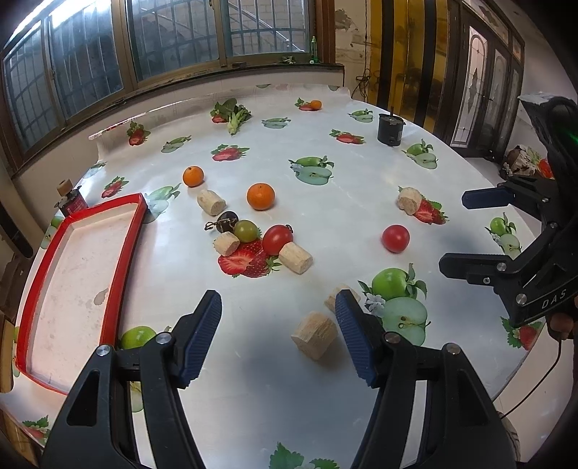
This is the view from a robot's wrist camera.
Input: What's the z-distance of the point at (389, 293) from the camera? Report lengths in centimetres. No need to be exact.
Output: 20 centimetres
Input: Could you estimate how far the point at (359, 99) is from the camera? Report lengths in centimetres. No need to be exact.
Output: 133 centimetres
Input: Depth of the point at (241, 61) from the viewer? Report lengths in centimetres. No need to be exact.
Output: 108 centimetres
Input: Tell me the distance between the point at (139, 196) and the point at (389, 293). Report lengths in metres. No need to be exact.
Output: 0.36 metres
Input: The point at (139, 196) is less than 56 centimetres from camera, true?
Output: yes
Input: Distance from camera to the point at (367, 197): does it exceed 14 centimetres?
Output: yes
